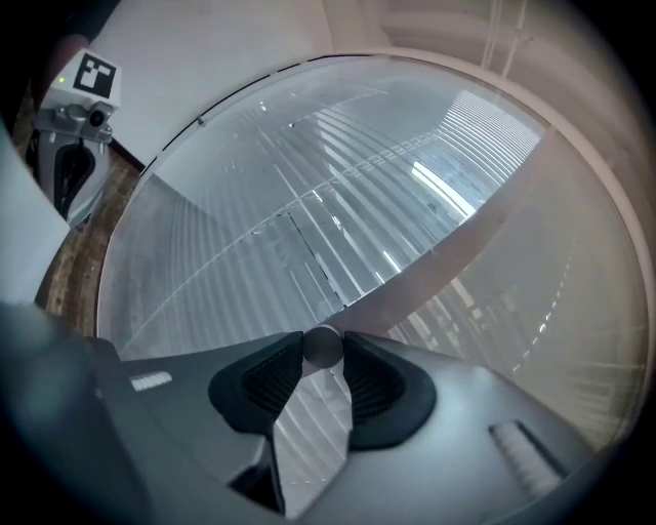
Query: Work out how far the small round knob @ (323, 346) is from the camera's viewpoint.
Result: 10.0 cm
Query: Straight-line distance, the spot at (228, 136) to the small round knob @ (323, 346)?
Result: 61.3 cm
Query: How far into the scene is the spot at (228, 136), counting from the camera?
Result: 37.6 cm
Query: How far does the spot at (269, 342) lie from the point of view of this shot?
Result: 7.6 cm
Query: What's the z-distance of the spot at (316, 350) from the camera?
Result: 10.0 cm
